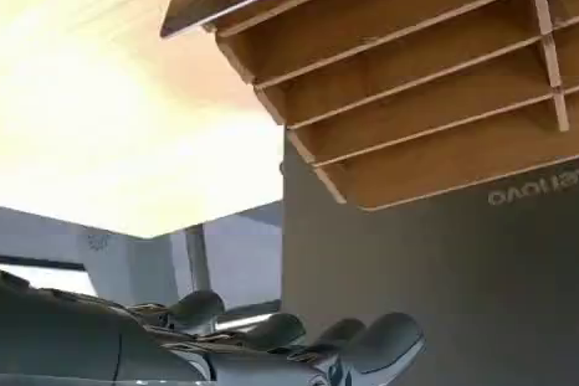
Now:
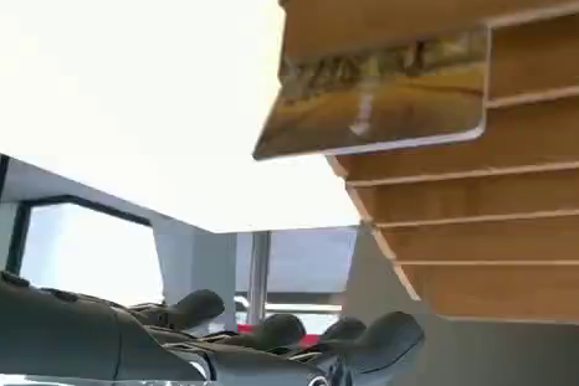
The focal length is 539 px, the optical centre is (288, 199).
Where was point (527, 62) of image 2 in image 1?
out of view
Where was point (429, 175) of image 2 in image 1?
[324, 59]
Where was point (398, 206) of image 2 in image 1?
[304, 103]
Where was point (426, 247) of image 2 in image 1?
[338, 143]
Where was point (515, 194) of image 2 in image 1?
[401, 67]
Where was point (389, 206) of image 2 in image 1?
[297, 105]
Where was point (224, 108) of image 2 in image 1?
[127, 84]
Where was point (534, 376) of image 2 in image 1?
[462, 261]
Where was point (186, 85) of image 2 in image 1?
[85, 62]
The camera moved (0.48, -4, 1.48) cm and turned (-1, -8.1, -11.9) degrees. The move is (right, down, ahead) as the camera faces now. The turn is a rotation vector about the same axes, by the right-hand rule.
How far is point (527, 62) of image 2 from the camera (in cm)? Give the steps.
Match in image 1: out of view, so can't triangulate
Estimated depth ≈ 14.4 cm
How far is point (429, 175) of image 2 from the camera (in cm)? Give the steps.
Match in image 1: (324, 59)
Lens distortion: small
With the camera's turn undone = (324, 59) rotated by (1, 8.1, 11.9) degrees = (432, 64)
Disparity in y = 64 - 175 = -111 px
Pixels from centre = 64 - 199 = -135 px
Depth = (focal length × move down - pixels from centre × move ahead) / disparity = (539 × (-4) - (-135) × 1.48) / (-111) = (-2156 - (-199.8)) / (-111) = -1956.2 / (-111) = 17.6 cm
